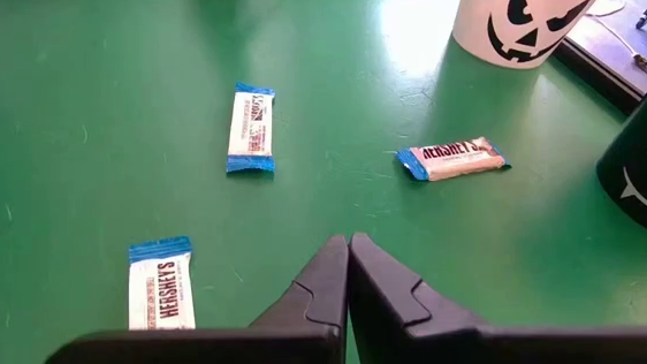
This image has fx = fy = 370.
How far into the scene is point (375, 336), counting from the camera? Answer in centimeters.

7.4cm.

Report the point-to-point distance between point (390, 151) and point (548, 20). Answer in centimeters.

22.3cm.

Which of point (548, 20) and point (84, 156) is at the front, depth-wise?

Point (84, 156).

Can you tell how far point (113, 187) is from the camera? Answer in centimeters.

23.4cm.

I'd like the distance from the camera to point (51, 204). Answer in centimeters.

21.9cm.

